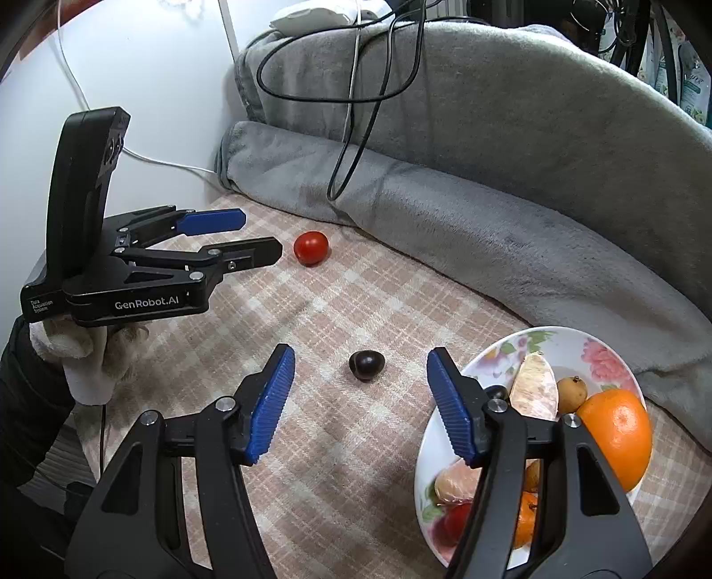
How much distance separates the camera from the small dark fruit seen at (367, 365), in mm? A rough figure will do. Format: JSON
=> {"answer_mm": 177}
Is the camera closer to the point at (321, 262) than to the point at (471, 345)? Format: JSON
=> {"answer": false}
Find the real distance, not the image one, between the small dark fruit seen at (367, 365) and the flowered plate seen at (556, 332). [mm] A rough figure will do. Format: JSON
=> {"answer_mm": 136}
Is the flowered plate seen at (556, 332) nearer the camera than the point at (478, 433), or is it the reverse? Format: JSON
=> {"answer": "point at (478, 433)"}
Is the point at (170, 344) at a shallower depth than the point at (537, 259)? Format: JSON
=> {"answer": false}
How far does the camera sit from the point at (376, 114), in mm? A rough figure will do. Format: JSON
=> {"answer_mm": 174}
